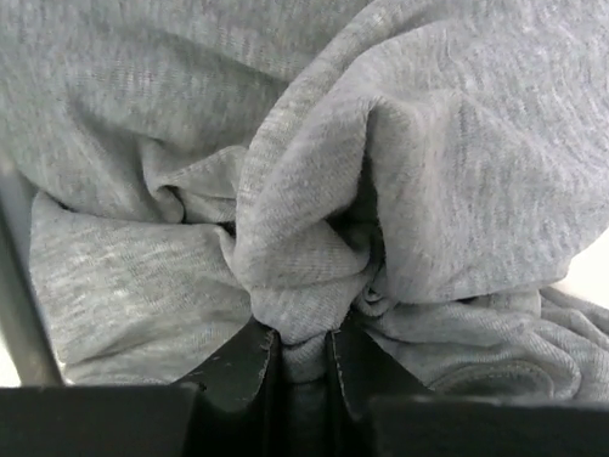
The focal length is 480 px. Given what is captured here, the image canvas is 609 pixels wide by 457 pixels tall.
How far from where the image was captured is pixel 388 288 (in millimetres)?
113

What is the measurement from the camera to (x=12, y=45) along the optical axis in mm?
121

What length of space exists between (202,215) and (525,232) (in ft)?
0.28

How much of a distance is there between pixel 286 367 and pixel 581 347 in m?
0.08

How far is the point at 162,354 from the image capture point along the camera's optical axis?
0.438 feet

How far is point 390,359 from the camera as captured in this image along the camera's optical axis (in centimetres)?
8.9

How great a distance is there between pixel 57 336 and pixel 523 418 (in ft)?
0.44

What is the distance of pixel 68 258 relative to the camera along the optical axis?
132mm

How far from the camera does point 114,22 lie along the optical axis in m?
0.12

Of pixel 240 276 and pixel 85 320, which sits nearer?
pixel 240 276

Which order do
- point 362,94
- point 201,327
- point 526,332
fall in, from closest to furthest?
1. point 362,94
2. point 526,332
3. point 201,327

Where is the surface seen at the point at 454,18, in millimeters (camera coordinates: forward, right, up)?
(105, 33, 47)

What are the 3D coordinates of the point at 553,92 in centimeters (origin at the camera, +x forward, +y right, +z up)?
(10.6, 5.7, 3.1)

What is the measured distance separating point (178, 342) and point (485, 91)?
101mm

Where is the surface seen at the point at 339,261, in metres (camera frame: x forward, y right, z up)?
(0.104, 0.008, -0.007)

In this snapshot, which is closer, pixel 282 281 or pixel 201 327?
pixel 282 281

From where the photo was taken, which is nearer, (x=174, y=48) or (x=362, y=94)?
(x=362, y=94)

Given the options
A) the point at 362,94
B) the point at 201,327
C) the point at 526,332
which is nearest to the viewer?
the point at 362,94

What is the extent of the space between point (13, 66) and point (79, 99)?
0.059 feet

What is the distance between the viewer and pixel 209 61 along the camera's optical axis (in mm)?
124

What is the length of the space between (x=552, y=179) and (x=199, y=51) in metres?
0.09

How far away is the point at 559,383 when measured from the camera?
0.11m

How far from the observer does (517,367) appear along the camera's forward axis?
112mm
